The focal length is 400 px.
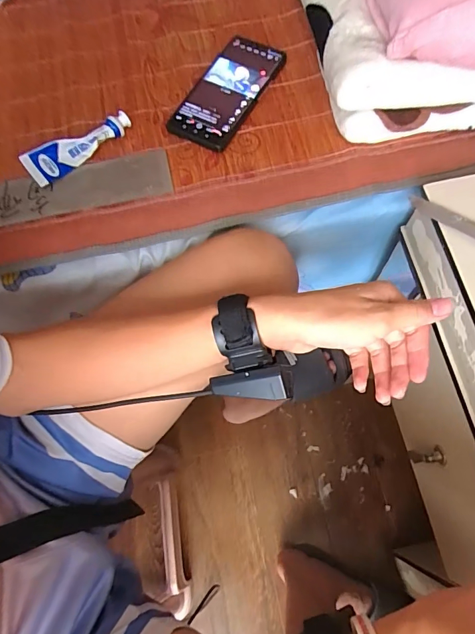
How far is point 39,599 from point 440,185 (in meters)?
0.56

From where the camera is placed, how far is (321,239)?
1.578 feet

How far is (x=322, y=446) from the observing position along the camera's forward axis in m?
0.84

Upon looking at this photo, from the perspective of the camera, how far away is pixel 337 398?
0.86 metres

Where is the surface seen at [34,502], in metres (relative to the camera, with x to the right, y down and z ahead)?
(-0.207, 0.191, 0.400)

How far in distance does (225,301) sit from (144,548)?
0.69m

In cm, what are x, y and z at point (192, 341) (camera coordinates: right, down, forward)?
(-3.7, 2.2, 33.3)

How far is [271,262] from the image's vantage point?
1.312 feet

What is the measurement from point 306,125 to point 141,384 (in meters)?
0.35

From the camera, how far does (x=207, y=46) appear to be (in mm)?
562

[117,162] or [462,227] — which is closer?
[462,227]

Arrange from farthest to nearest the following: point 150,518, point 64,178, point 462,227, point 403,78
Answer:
1. point 150,518
2. point 64,178
3. point 403,78
4. point 462,227

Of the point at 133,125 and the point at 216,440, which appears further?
the point at 216,440

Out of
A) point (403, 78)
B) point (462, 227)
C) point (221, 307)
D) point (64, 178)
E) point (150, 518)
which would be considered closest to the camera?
point (221, 307)

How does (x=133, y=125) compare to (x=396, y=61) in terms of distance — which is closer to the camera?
(x=396, y=61)

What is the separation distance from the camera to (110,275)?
0.47 metres

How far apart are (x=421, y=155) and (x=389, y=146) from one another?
3.8cm

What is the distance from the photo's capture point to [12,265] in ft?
1.45

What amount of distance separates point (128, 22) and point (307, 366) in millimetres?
625

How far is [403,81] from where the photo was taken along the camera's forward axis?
0.42 meters

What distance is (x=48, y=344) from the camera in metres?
0.34

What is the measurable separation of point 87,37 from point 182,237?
1.114 feet

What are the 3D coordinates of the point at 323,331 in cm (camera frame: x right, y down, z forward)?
(6.7, 1.3, 31.1)
